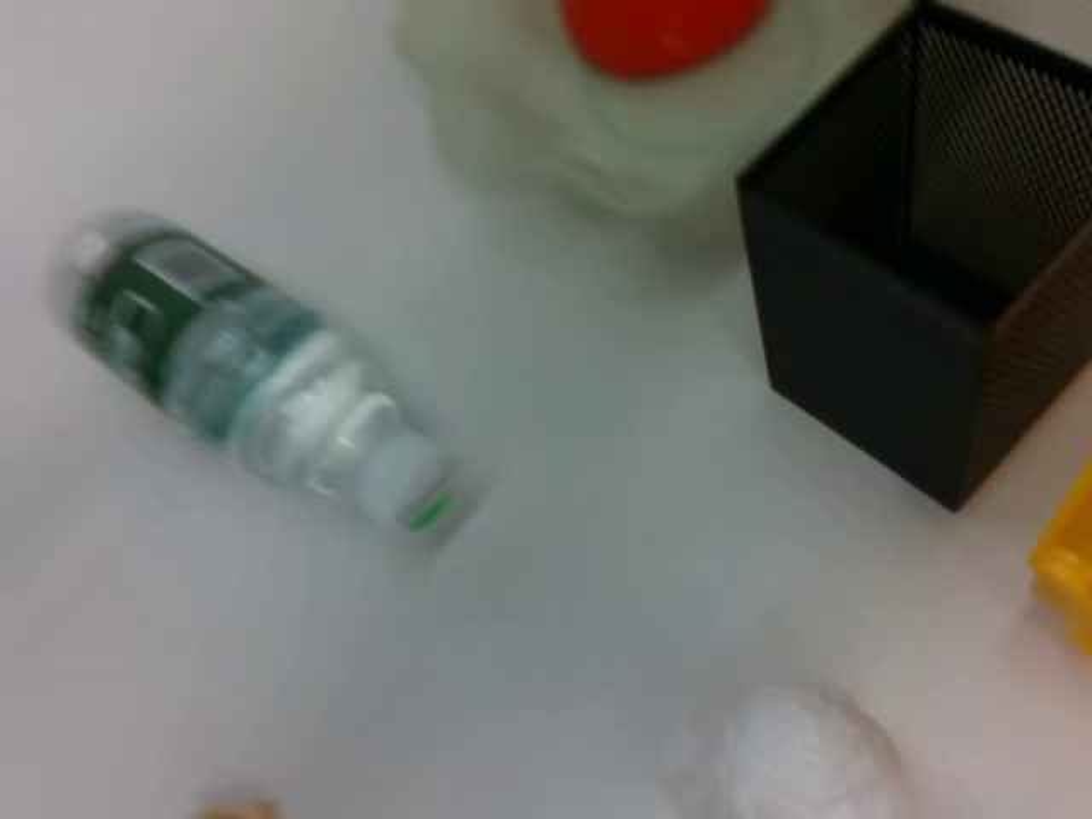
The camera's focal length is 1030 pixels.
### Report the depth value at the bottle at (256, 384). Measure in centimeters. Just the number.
33.5

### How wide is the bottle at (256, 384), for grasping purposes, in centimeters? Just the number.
5.7

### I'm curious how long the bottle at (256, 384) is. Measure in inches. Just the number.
7.0

